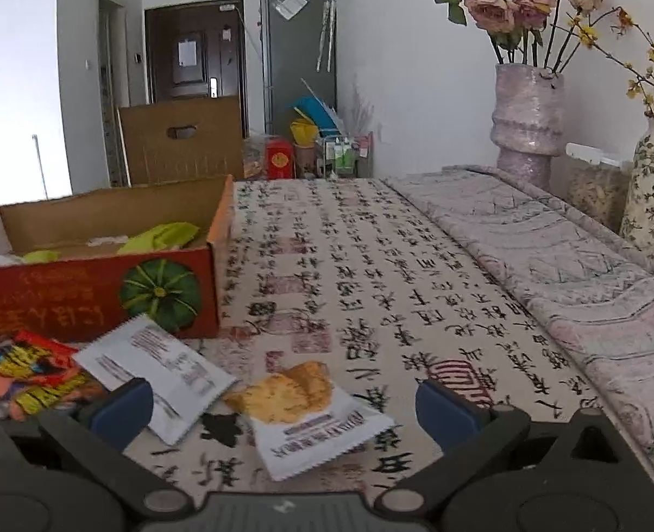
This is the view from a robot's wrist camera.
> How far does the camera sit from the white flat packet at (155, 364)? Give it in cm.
21.7 centimeters
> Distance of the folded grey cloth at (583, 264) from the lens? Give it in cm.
38.3 centimeters
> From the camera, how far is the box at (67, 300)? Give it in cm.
24.1 centimeters
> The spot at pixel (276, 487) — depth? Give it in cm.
16.6 centimeters
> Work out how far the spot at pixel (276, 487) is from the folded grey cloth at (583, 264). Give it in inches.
15.3 inches
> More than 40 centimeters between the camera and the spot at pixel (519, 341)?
No
